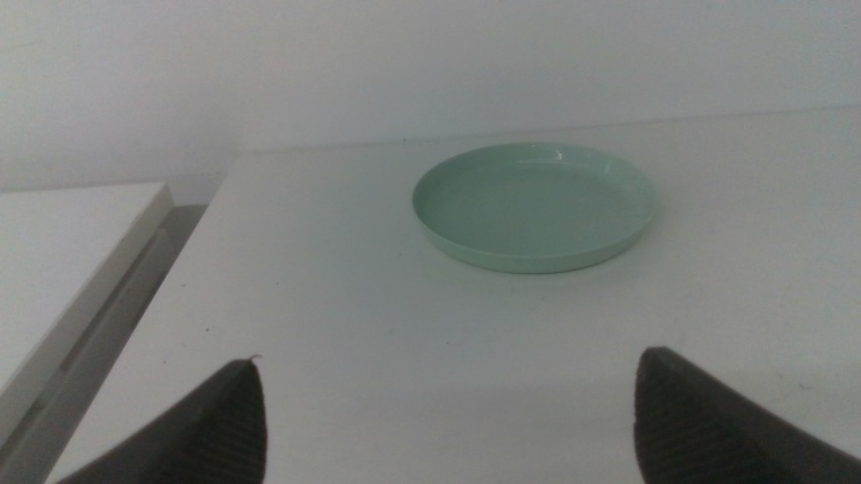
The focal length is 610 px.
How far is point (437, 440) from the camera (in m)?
0.297
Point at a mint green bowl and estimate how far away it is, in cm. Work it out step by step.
Position in the image: (537, 206)
Opposite edges: (413, 208), (658, 208)
Apparent size = 658 - 413 = 245 px
Actual size ≈ 18.0 cm
Depth = focal length × actual size / apparent size = 610 × 18.0 / 245 = 44.8 cm
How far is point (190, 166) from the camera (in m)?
0.639
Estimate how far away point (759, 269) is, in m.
0.389
